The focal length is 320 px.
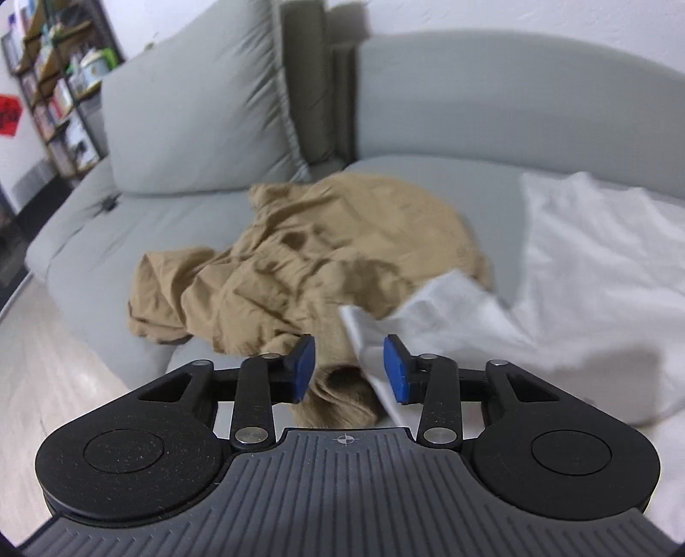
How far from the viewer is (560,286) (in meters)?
0.29

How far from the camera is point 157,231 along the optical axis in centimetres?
61.0

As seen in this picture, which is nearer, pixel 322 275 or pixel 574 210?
pixel 322 275

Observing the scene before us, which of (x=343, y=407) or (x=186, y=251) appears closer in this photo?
(x=343, y=407)

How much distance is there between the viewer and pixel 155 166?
2.223 feet

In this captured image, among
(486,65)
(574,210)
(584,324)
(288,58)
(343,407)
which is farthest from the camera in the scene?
(288,58)

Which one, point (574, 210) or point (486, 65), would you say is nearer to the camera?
point (574, 210)

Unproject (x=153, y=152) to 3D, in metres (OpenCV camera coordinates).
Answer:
(-0.499, -0.304, 0.661)

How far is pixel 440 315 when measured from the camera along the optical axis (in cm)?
26.1

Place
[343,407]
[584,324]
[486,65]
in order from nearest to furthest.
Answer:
[343,407] < [584,324] < [486,65]

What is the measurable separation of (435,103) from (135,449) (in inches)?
25.88

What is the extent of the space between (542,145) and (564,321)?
385 mm

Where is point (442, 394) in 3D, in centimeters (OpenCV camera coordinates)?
(2.5, 3.3, 7.9)

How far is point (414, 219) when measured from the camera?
388 mm

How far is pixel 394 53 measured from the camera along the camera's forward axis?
1.792 ft

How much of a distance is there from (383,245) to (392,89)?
0.40 m

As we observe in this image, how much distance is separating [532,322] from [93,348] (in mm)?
668

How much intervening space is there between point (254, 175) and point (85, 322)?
46.4 cm

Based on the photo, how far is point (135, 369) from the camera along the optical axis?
38.6 centimetres

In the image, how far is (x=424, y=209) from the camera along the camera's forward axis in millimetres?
396

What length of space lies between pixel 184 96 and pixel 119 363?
1.779 feet

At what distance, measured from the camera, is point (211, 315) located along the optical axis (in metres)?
0.27

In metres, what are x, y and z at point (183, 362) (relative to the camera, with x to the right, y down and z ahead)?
(-0.203, 0.112, 0.343)
